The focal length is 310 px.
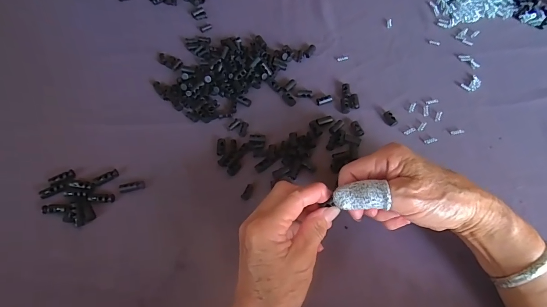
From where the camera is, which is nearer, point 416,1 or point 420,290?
point 420,290

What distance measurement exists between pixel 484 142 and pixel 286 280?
28.4 cm

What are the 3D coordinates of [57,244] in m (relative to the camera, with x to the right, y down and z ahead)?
(-0.214, 0.090, 0.309)

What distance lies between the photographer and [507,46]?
1.390ft

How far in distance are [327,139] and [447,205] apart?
0.148m

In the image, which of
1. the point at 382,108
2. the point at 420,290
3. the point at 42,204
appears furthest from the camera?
the point at 382,108

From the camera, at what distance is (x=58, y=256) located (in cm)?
30.5

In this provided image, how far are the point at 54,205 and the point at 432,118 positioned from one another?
1.403 ft

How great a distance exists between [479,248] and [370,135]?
0.152 meters

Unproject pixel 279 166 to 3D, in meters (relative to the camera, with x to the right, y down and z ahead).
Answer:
(0.006, 0.014, 0.340)

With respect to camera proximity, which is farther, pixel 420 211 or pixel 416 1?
pixel 416 1

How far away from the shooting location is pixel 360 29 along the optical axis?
1.446 ft

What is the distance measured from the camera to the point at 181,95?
384 mm

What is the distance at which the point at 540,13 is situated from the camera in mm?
438

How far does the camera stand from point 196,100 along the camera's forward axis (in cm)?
38.3

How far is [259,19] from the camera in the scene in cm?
45.0

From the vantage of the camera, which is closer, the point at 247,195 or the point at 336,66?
the point at 247,195

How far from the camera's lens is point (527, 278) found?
24.1cm

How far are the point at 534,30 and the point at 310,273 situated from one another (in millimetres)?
467

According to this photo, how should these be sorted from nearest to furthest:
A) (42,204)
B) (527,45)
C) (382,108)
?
(42,204), (382,108), (527,45)

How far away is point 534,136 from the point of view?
1.183 feet

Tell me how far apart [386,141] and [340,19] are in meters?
0.205

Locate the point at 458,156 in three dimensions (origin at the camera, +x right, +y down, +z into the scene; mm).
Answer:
(209, 3, 352)
